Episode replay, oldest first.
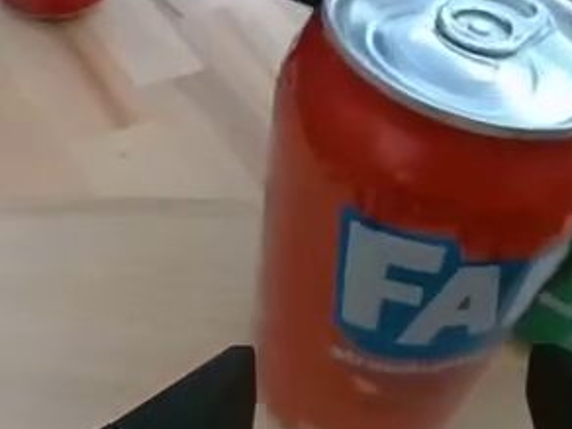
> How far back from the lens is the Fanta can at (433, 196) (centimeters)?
From the lens, the Fanta can at (433, 196) is about 9.9cm away.
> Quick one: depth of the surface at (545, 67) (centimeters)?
The range from the camera to the surface at (545, 67) is 10.2cm.
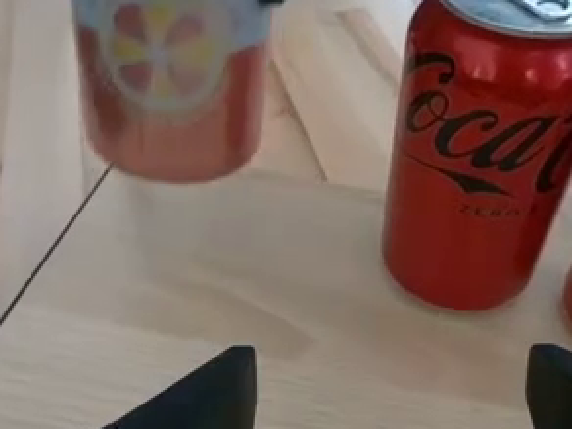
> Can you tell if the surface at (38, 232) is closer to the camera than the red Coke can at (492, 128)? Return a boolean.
false
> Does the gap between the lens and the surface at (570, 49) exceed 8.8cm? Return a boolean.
true
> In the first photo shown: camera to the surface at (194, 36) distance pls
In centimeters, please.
The distance from the camera to the surface at (194, 36) is 38.7cm.
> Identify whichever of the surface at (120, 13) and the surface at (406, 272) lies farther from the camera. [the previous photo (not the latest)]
Between the surface at (120, 13) and the surface at (406, 272), the more distant from the lens is the surface at (120, 13).
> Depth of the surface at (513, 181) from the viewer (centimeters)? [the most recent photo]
The depth of the surface at (513, 181) is 19.9cm.
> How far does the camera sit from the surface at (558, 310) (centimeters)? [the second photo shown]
Looking through the camera, the surface at (558, 310) is about 25.3cm away.
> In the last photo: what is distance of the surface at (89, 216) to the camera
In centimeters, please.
The picture puts the surface at (89, 216) at a depth of 29.6cm.
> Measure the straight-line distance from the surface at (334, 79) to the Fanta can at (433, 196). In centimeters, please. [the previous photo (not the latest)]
In the real scene, the surface at (334, 79) and the Fanta can at (433, 196) are separated by 2.5cm, point to point.
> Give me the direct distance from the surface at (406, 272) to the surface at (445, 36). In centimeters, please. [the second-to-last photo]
Going straight from the surface at (406, 272) to the surface at (445, 36) covers 4.0cm.
